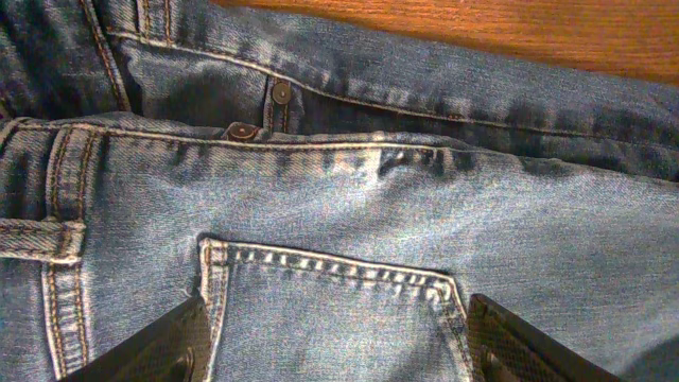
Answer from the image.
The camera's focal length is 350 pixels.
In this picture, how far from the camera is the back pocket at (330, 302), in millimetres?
About 174mm

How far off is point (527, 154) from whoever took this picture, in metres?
About 0.192m

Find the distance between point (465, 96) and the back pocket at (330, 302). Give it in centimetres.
About 12.8cm

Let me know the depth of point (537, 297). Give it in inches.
About 7.6in

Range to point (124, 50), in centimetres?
About 13.5cm

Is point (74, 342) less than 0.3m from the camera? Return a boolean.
True

